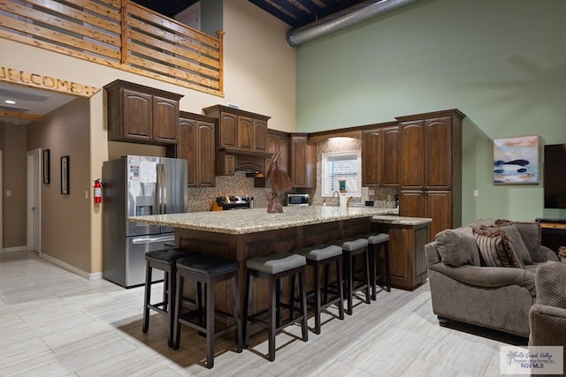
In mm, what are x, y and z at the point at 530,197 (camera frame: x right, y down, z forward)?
(3841, 137, 5109)

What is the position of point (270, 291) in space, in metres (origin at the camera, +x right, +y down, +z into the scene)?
(-0.10, 0.77, 2.44)

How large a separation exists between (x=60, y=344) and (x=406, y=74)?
21.7 feet

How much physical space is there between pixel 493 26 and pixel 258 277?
577 cm

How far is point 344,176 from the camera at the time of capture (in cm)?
726

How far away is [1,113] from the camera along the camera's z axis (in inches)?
233

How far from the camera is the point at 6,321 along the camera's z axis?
3203 mm

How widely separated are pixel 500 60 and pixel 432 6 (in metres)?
1.65

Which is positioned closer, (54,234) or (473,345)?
(473,345)

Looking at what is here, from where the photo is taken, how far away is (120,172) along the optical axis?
442 centimetres

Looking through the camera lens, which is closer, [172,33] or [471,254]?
[471,254]

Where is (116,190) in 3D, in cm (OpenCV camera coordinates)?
(-228, 2, 450)

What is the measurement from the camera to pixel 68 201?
208 inches

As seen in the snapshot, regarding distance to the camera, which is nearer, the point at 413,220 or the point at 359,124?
the point at 413,220

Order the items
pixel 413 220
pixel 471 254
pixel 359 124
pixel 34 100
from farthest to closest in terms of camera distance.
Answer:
pixel 359 124 → pixel 34 100 → pixel 413 220 → pixel 471 254

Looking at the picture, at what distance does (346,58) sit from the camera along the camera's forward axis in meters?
7.25

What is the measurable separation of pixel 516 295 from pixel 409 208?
10.1 ft

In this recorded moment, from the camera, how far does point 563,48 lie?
486cm

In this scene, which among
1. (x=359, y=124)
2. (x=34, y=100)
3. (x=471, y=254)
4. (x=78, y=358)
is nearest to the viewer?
(x=78, y=358)

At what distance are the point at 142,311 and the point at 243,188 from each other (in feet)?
11.9

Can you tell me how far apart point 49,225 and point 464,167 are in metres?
7.45

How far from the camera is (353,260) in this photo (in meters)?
3.98

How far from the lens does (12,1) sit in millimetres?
4059
